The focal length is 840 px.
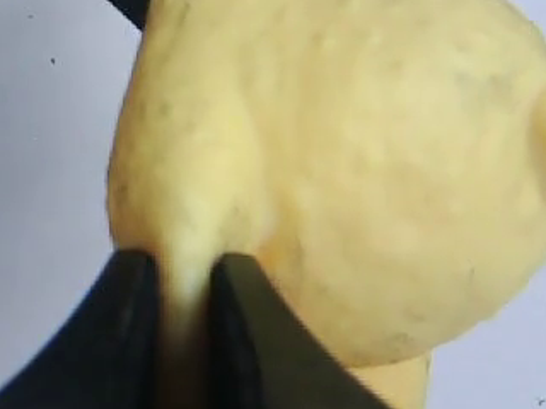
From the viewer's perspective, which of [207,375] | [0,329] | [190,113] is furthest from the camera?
[0,329]

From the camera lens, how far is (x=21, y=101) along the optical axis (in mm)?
410

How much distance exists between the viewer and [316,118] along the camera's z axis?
12.6cm

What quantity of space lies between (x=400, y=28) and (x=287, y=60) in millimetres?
18

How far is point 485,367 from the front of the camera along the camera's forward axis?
1.273 ft

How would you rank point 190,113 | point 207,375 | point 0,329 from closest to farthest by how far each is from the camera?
1. point 207,375
2. point 190,113
3. point 0,329

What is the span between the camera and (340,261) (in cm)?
12.8

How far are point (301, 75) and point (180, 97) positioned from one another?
0.019m

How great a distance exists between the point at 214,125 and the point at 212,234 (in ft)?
0.055

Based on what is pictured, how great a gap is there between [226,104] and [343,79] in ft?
0.060

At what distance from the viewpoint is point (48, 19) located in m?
0.427

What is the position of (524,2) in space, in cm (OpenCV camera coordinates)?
(12.6, -10.3, 43.7)

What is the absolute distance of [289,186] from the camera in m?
0.124

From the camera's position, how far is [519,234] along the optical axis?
137mm

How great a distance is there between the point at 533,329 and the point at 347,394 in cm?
33.2

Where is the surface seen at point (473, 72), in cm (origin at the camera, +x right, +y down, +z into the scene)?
(3.0, -2.0, 13.1)

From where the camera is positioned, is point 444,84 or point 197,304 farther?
point 444,84

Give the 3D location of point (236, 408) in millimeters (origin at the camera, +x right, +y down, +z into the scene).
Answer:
(-3, 18, 78)

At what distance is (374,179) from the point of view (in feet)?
0.417

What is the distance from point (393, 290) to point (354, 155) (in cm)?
2.1

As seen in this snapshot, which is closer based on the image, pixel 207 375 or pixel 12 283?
pixel 207 375

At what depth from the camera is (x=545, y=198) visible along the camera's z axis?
0.451 ft

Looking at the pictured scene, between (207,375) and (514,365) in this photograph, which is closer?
(207,375)
